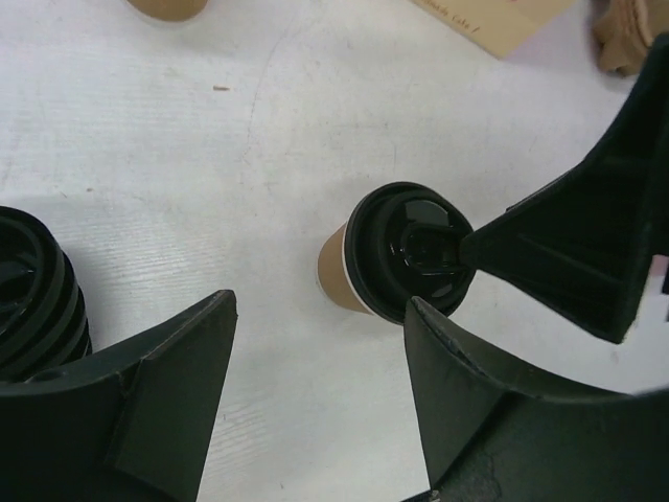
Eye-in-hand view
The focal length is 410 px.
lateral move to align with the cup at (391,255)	3.7 cm to the right
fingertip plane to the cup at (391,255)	6.6 cm
